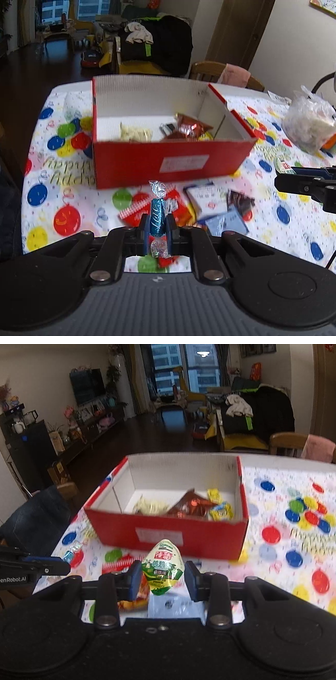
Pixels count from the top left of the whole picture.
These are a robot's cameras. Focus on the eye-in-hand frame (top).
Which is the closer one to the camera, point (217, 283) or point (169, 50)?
point (217, 283)

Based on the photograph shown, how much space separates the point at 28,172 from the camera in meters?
0.29

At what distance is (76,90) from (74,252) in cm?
55.5

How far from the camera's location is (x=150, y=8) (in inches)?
91.51

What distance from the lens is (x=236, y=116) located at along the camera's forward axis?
0.37 meters

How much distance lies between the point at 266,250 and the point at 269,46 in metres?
1.51

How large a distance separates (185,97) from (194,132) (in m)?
0.15

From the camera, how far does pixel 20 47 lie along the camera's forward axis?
8.975 feet

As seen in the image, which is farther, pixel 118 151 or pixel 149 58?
pixel 149 58

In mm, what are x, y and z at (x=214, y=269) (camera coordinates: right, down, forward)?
(17, 37, 62)

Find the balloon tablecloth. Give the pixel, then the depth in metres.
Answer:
(301, 232), 0.340 metres

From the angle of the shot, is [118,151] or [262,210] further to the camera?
[262,210]

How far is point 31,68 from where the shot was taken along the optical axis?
207.8cm

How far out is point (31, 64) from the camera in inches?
85.59

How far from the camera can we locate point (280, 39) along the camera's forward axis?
0.95 metres

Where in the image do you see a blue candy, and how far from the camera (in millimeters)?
(158, 217), 137 millimeters

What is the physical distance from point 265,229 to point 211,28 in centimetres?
237.9

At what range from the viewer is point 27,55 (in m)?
2.41

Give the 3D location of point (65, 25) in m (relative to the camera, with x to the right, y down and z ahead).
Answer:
(-1.660, -2.400, 2.222)
